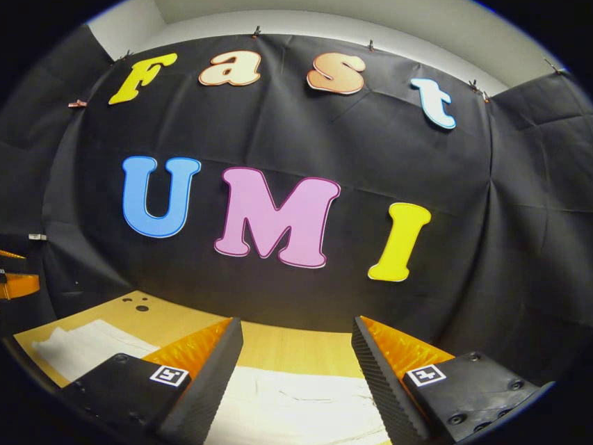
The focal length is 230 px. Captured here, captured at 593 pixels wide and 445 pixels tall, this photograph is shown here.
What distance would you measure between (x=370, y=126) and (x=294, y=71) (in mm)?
363

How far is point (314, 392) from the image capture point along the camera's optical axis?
0.451 metres

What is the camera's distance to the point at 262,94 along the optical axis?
2.101 ft

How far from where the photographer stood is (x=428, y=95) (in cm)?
64.5

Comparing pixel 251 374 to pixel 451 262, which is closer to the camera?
pixel 251 374

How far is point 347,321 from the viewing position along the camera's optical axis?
802mm

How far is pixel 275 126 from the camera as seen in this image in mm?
660

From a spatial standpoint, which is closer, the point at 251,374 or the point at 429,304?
the point at 251,374

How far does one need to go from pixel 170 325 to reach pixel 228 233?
18.28 inches

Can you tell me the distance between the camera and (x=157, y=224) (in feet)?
2.254

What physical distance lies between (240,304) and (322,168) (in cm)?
62.5

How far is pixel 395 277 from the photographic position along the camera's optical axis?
2.522ft

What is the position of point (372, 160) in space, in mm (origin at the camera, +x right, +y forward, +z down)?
(253, 683, -232)

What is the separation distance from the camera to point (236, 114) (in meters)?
0.651

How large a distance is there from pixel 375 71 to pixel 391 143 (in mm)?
361

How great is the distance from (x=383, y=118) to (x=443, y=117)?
0.296m

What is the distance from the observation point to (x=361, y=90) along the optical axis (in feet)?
2.114

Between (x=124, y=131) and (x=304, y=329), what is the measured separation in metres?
1.193

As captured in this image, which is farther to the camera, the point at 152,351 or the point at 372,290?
the point at 372,290

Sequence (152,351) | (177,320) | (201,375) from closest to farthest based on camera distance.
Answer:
(201,375) < (152,351) < (177,320)

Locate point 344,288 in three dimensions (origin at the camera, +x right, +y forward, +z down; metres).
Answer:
(0.176, 0.770, 0.273)

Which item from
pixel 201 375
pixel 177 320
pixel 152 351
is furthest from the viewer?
pixel 177 320

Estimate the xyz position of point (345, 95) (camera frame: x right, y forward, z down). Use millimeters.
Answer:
(171, 645, -502)
